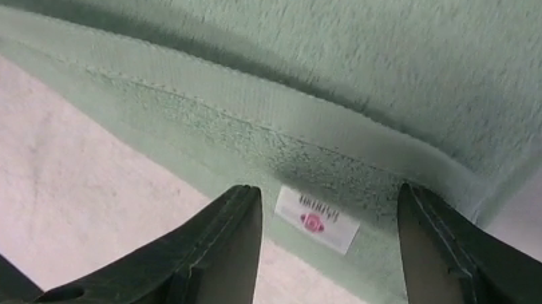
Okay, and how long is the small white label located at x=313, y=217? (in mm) about 29mm
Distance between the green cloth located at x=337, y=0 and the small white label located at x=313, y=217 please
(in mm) about 76mm
